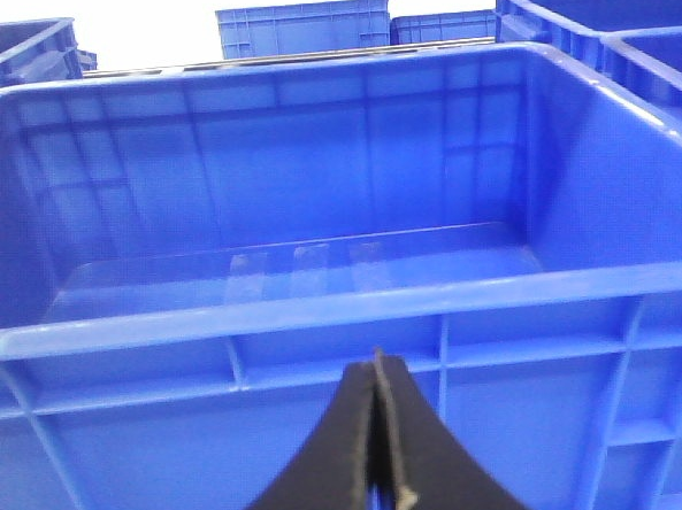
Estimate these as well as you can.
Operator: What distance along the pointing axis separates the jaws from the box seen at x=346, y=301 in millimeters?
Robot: 64 mm
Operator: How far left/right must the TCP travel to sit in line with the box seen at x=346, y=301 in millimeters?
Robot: 9 mm to the left
